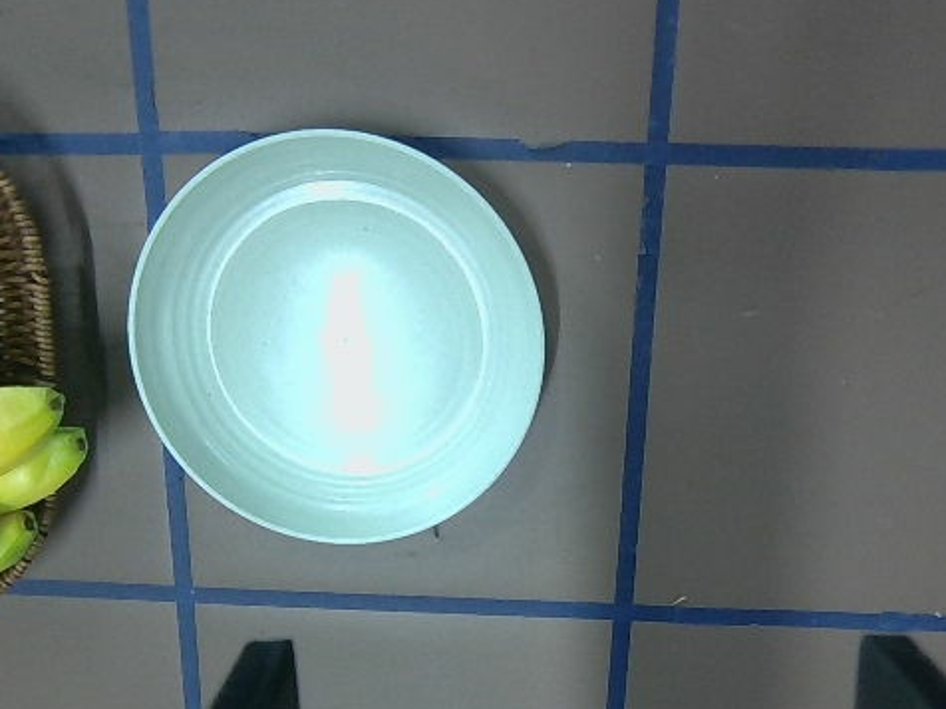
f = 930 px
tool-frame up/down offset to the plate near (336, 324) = 0.028 m up
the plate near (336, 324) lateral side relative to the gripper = left
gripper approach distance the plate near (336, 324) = 0.305 m
